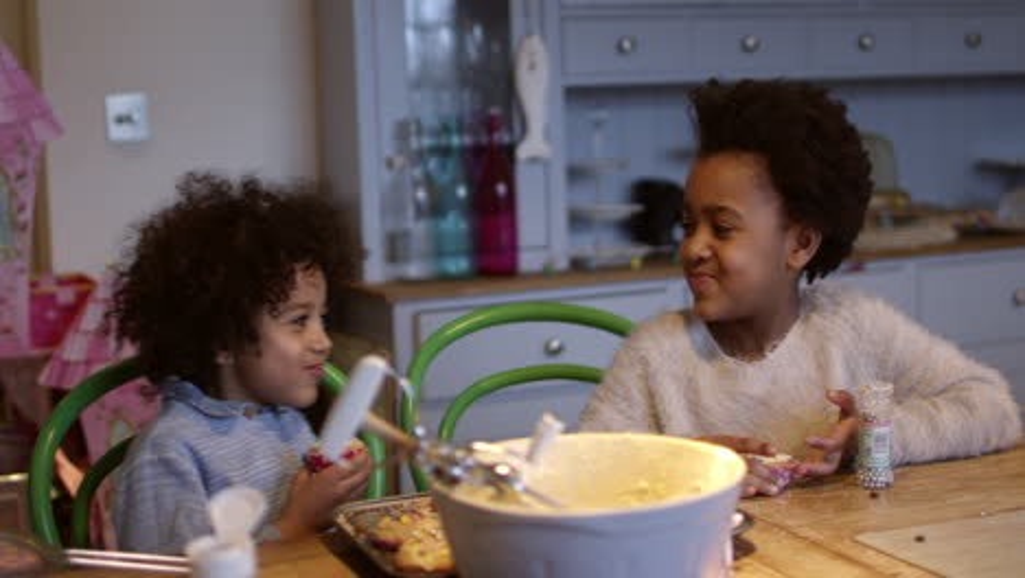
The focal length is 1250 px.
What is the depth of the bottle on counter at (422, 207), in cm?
281.4
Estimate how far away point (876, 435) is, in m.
1.21
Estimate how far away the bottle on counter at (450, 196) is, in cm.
283.4
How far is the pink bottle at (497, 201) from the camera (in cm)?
284.6
